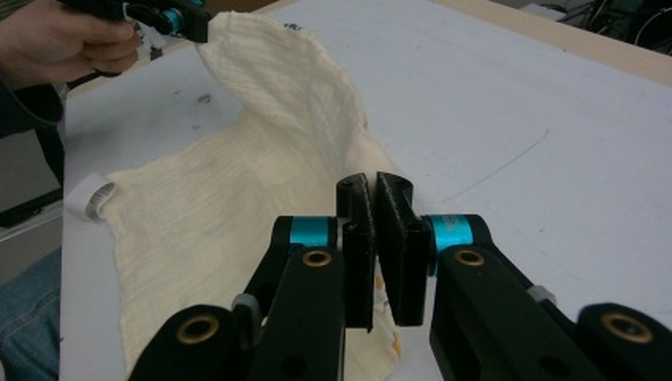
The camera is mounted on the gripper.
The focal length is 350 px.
Tell me the distance between the camera and the spot at 40,264. Answer in a sentence.
That's 384 millimeters.
closer one? the spot at 444,159 / the spot at 504,200
Tell me briefly.
The spot at 504,200, it seems.
What depth would a depth sensor at the camera report for the spot at 297,26? Answer in a sentence.
That's 508 millimeters.
